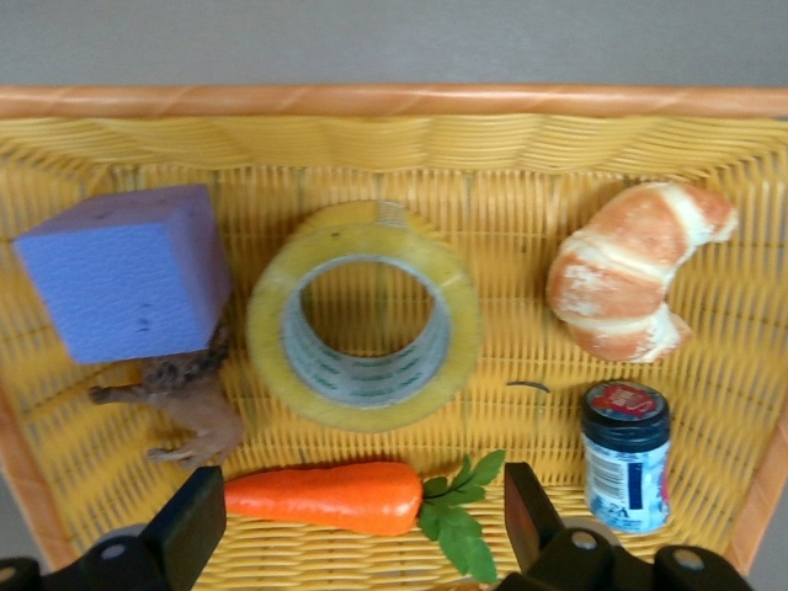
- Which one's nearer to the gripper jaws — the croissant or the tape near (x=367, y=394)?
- the tape
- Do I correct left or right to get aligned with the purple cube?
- left
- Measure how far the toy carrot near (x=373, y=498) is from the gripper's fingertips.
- 141 mm
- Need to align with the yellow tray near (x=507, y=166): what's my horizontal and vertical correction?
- right: 68 mm / up: 116 mm
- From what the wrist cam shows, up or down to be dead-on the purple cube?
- up
